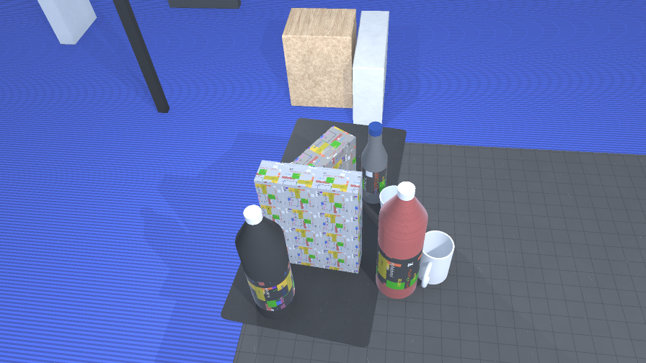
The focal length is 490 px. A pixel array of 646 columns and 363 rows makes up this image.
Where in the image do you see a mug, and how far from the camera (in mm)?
[435,266], 996 mm

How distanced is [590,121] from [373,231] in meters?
1.74

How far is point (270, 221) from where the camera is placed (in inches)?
33.73

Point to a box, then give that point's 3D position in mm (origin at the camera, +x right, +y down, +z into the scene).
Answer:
(314, 212), at (-16, 60, 941)

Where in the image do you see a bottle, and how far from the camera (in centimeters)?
(266, 264), 85.8 centimeters

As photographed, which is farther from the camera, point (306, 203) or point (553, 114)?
point (553, 114)

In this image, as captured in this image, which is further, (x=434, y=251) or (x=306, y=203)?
(x=434, y=251)

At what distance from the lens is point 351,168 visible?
44.25 inches

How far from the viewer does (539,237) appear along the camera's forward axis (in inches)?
43.89

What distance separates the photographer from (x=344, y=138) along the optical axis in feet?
3.50

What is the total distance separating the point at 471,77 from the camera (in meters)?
2.64

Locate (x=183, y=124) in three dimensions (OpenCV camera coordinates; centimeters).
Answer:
(-71.9, -29.2, 252.0)

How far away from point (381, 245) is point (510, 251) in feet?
1.16

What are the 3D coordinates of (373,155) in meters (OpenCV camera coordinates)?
(0.112, -0.057, 1.089)

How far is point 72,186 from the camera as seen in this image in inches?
89.68

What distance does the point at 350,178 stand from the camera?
892 millimetres

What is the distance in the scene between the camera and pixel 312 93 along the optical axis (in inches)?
97.97

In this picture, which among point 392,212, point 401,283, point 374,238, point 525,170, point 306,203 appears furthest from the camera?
point 525,170

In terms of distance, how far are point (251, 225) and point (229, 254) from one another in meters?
1.22

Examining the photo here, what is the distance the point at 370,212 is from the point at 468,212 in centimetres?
23.4
